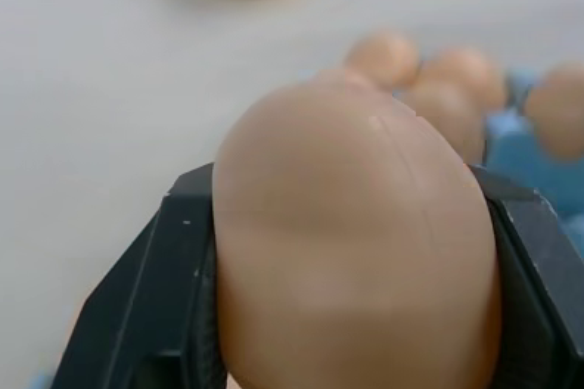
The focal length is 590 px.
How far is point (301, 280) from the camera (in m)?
0.067
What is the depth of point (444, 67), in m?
0.268
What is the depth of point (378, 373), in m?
0.065
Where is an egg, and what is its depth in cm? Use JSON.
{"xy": [359, 298], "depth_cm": 6.5}
